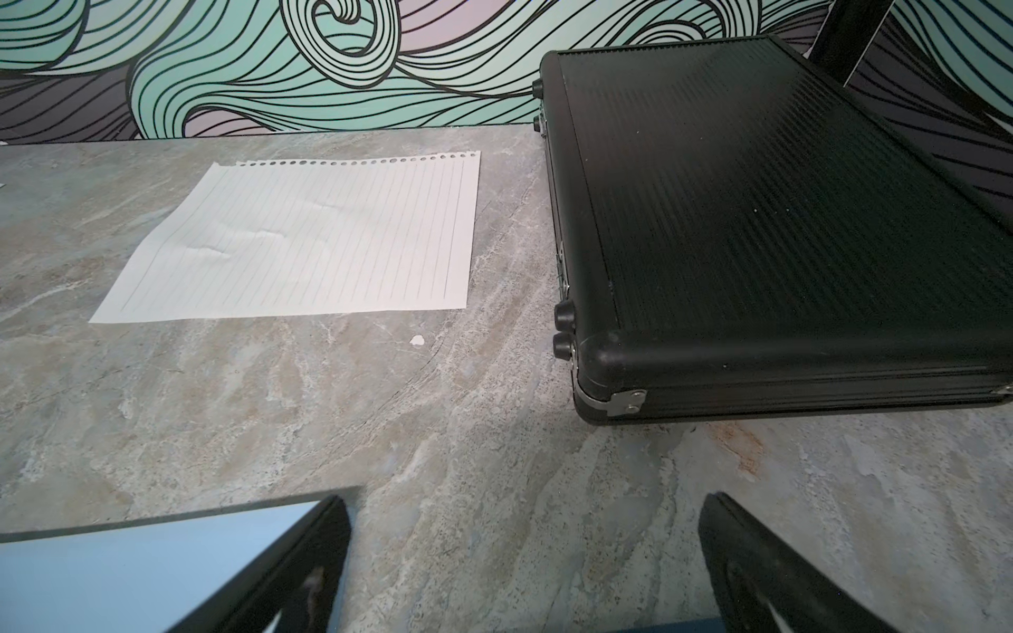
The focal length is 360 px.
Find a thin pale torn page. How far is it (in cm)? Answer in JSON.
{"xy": [286, 236], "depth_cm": 27.2}
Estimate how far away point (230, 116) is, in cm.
40.2
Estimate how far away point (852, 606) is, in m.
0.061
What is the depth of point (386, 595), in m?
0.142
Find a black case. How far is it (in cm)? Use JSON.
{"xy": [786, 269], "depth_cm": 15.6}
